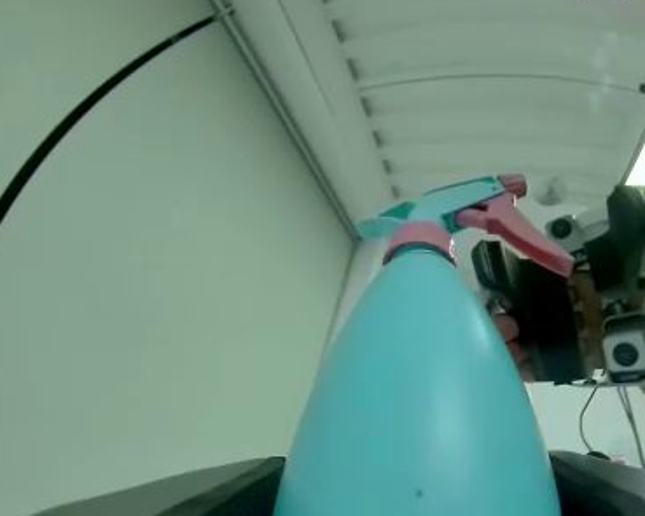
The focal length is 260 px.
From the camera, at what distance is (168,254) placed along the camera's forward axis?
1000mm

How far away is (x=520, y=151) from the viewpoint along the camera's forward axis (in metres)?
1.418

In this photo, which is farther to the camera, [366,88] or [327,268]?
[327,268]

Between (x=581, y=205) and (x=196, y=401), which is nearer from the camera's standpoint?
(x=196, y=401)

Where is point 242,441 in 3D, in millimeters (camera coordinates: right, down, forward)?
(-457, 876, 1149)

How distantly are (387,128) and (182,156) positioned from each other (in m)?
1.272

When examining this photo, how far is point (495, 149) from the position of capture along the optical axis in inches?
59.24

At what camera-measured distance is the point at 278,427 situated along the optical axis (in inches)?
54.26

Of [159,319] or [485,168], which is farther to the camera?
[485,168]

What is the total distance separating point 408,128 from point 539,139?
838 mm

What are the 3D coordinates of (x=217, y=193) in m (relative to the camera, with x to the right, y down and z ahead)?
(-0.453, -0.285, 1.197)

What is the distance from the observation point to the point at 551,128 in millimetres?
1198

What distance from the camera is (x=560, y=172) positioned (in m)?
1.351

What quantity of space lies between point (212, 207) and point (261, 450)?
1.231m

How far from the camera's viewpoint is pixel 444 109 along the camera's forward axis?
58.16 inches

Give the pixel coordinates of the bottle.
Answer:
(420, 473)

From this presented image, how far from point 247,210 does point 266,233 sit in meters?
0.162

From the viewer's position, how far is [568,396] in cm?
129.3
